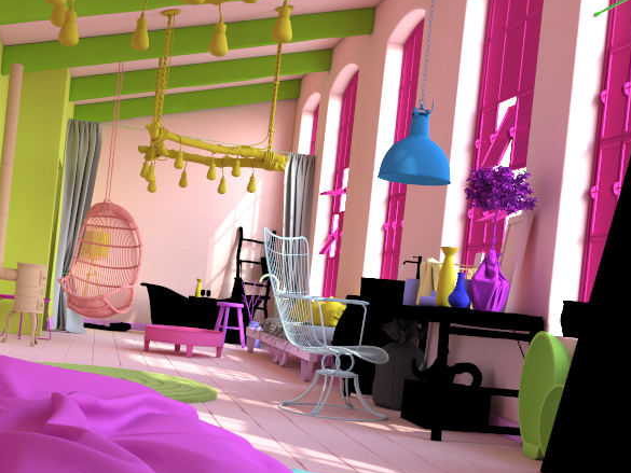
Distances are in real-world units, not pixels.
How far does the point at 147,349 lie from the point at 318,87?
16.4ft

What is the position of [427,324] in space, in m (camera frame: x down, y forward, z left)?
(0.74, 7.93, -0.93)

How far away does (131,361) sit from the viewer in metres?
8.94

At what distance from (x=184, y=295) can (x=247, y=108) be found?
10.0 ft

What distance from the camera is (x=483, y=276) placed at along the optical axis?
6.09 meters

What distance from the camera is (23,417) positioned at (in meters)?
2.31

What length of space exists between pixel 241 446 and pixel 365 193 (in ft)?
26.4

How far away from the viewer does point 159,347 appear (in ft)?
36.8

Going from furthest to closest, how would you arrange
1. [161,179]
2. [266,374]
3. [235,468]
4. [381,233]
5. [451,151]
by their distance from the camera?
[161,179]
[381,233]
[266,374]
[451,151]
[235,468]

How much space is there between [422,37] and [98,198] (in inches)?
252

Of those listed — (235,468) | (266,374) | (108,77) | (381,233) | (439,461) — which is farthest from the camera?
(108,77)

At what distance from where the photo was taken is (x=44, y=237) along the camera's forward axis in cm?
1105

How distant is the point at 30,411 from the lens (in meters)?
2.35

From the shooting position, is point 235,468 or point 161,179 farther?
point 161,179

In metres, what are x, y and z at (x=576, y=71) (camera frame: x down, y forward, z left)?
(-1.02, 6.07, -1.62)

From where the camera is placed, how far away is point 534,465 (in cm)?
516

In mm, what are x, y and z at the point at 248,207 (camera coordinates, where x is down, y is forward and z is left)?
(-448, 14895, 1040)

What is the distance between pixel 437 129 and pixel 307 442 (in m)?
4.03

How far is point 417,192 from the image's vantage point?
8747mm

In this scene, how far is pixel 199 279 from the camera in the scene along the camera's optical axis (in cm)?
1367

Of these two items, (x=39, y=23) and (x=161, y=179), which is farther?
(x=161, y=179)

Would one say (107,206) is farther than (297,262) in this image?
No

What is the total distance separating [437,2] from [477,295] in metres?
3.77
